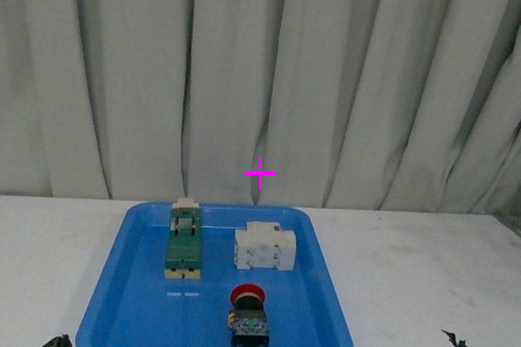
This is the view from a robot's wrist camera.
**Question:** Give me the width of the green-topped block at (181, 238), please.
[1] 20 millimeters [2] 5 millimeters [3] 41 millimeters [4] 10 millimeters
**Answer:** [3]

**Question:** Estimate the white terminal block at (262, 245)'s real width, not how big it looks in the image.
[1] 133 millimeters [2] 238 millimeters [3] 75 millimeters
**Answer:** [3]

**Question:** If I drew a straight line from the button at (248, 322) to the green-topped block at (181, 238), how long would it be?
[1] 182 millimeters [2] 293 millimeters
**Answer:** [1]

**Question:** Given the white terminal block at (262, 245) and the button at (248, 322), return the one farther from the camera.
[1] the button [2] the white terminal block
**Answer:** [2]

